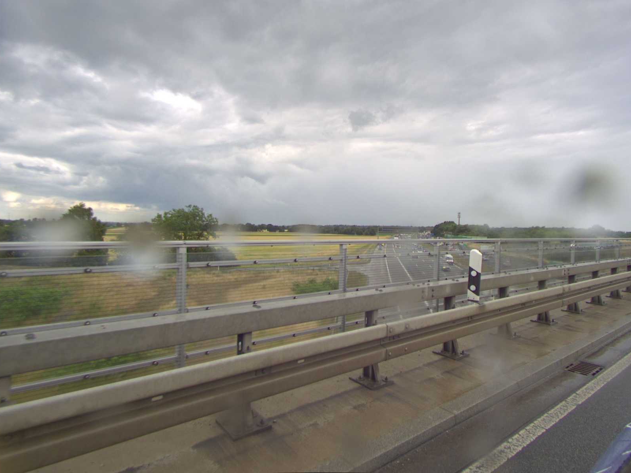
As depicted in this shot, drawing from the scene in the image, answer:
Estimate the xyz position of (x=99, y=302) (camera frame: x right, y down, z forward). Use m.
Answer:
(-27.02, 7.95, 49.69)

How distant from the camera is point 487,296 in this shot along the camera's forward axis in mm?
7035

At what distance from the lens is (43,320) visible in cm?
4920

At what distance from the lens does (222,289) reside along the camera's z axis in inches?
2392

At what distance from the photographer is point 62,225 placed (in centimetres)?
7950

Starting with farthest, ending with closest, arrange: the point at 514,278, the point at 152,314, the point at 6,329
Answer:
1. the point at 6,329
2. the point at 152,314
3. the point at 514,278

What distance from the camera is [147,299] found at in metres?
52.3

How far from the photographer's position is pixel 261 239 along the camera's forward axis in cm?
403

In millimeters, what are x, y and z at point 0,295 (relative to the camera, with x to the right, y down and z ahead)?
(-44148, 7898, 56055)

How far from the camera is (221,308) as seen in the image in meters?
46.4

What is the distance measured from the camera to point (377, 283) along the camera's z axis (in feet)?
17.0

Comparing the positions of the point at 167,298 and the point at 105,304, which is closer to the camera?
the point at 105,304

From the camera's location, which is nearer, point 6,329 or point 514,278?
point 514,278

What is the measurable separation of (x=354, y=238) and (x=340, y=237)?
0.68 feet

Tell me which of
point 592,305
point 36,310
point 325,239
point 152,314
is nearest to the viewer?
point 325,239

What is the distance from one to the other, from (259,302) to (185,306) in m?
8.64

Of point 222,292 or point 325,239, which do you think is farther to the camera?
point 222,292

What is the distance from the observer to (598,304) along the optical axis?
747cm

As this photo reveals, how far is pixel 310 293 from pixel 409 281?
39789mm

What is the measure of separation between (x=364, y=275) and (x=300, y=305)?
101 feet

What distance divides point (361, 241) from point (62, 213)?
91831mm

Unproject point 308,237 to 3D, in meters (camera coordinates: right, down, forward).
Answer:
(-0.08, 0.02, 4.35)

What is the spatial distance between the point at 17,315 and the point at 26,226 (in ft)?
125
